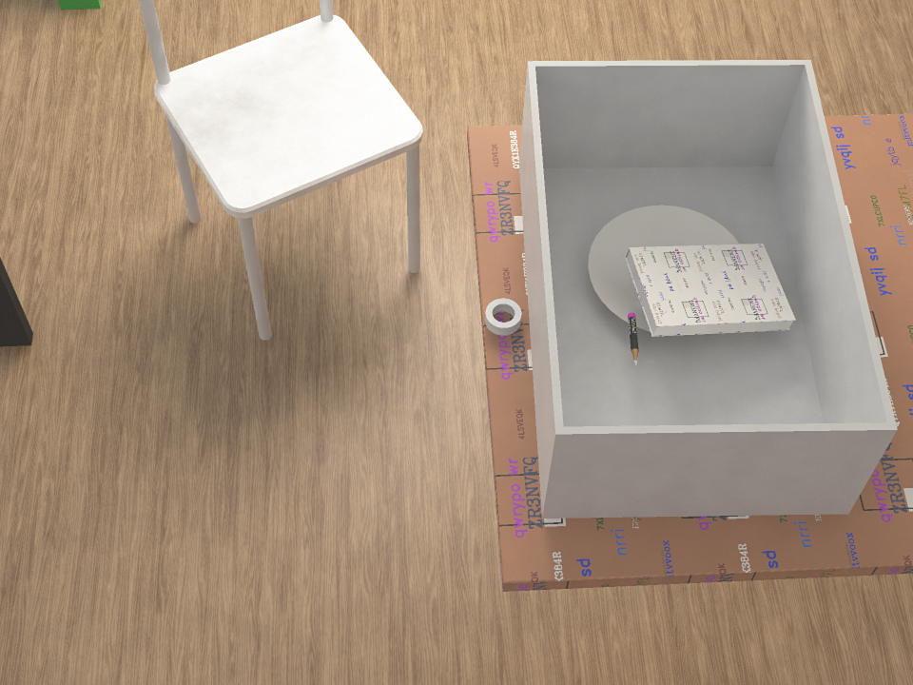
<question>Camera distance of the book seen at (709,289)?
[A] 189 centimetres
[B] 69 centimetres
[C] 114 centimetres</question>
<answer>[A]</answer>
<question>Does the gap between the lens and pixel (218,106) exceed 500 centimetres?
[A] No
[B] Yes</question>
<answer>[A]</answer>
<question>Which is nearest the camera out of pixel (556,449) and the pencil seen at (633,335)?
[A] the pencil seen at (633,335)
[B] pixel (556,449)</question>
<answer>[B]</answer>
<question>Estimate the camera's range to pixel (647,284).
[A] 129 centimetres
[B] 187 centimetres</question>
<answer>[B]</answer>
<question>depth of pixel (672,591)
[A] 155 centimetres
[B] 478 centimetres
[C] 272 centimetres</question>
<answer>[C]</answer>
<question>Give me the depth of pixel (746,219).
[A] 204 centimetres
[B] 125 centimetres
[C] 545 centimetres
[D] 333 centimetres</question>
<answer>[A]</answer>
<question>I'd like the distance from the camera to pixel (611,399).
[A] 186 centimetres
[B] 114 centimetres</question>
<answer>[A]</answer>
